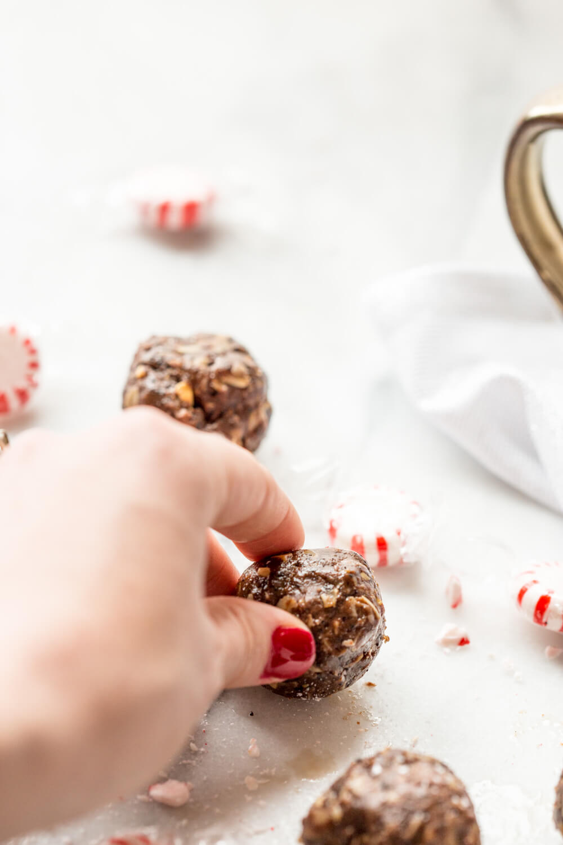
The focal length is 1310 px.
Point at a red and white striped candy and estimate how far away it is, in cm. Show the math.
Location: (379, 526)
Edges: (330, 511), (423, 539)
Size in the image = sqrt((423 - 330)^2 + (539 - 511)^2) = 97 px
True size ≈ 2.6 cm
Distance = focal length * true size / size in the image = 1310 * 2.6 / 97 = 35.1 cm
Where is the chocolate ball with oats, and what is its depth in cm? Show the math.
Location: (324, 613)
Edges: (294, 552), (356, 680)
Size in the image = sqrt((356 - 294)^2 + (680 - 552)^2) = 142 px
True size ≈ 3.2 cm
Distance = focal length * true size / size in the image = 1310 * 3.2 / 142 = 29.5 cm
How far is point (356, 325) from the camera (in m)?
0.464
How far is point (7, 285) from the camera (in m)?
0.467
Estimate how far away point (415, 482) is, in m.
0.385
